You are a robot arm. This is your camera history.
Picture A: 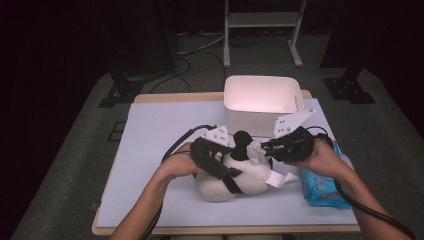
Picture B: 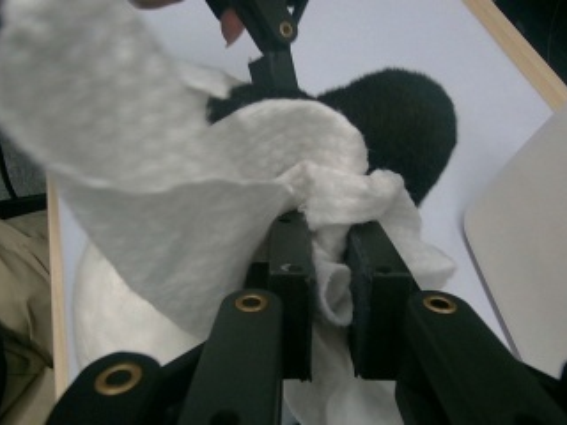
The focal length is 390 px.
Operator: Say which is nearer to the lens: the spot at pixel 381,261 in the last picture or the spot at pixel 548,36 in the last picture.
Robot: the spot at pixel 381,261 in the last picture
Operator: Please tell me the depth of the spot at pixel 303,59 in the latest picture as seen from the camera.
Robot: 16.6 inches
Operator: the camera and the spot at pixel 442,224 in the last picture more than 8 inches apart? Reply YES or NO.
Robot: YES
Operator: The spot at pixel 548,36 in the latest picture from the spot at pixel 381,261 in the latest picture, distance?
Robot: 69.9 inches
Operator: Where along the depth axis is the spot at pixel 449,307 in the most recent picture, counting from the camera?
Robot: 2.6 inches
